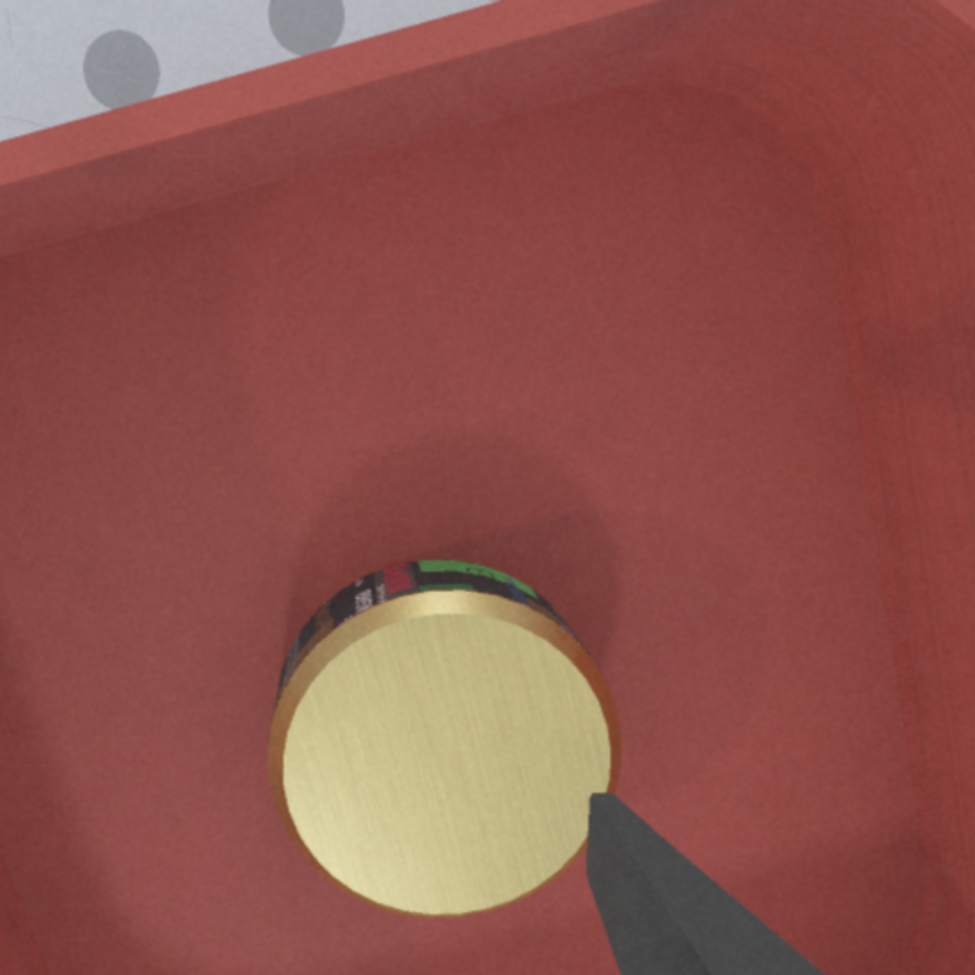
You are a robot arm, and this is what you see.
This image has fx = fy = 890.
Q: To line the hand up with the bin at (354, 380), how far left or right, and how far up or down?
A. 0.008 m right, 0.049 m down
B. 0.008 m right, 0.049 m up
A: B
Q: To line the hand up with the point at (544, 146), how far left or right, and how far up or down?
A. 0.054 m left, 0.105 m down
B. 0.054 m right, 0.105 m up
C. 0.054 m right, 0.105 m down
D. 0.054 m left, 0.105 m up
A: B
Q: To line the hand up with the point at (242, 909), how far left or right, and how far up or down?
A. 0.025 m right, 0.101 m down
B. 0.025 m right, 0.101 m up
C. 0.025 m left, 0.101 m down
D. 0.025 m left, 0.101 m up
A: C
